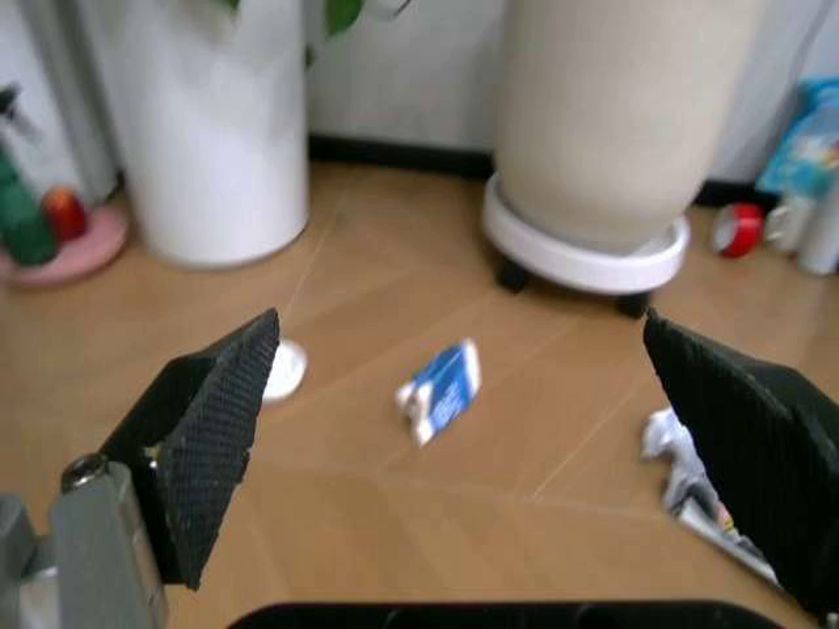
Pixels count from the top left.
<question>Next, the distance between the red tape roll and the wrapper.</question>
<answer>about 31.7 inches</answer>
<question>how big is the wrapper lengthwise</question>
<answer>about 4.9 inches</answer>
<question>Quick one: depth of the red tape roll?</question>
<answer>about 36.4 inches</answer>
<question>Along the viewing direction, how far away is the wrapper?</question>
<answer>about 22.6 inches</answer>
